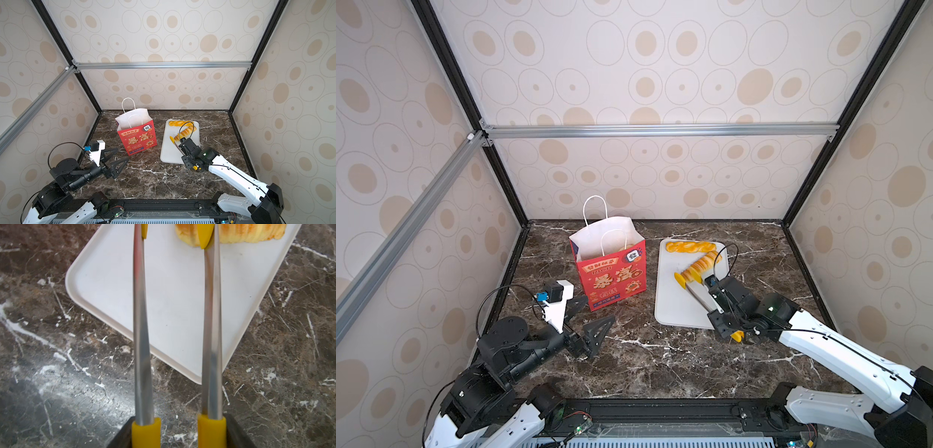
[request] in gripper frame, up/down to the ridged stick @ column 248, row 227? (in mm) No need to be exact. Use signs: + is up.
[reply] +132
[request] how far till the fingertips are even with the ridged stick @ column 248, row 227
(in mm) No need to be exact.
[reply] 236
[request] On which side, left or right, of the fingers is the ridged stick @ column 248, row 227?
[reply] right
